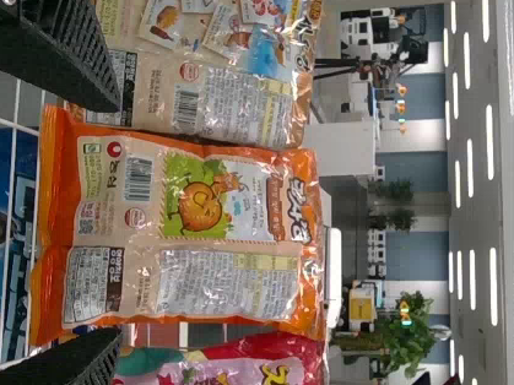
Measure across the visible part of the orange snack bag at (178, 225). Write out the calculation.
Actual size ≈ 22.2 cm
Edges: (38, 225), (320, 225)
Apparent size = 320 - 38 = 282 px
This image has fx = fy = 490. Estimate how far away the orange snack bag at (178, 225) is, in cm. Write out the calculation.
Depth = focal length · actual size / apparent size = 490 · 22.2 / 282 = 38.6 cm
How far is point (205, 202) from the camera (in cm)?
38.0
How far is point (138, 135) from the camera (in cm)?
36.3
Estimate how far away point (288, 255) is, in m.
0.405
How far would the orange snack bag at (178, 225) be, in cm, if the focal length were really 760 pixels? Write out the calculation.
Depth = focal length · actual size / apparent size = 760 · 22.2 / 282 = 59.8 cm
